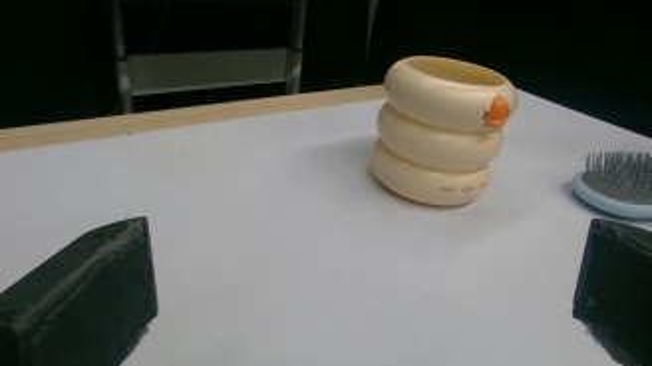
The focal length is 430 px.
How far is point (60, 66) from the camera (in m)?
1.23
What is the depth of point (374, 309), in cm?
24.8
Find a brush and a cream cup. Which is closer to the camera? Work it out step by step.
Brush: at (641, 182), depth ≈ 39.0 cm
Cream cup: at (440, 132), depth ≈ 31.6 cm
Compare the depths: 31.6 < 39.0
Closer: cream cup
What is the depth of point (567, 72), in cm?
117.7
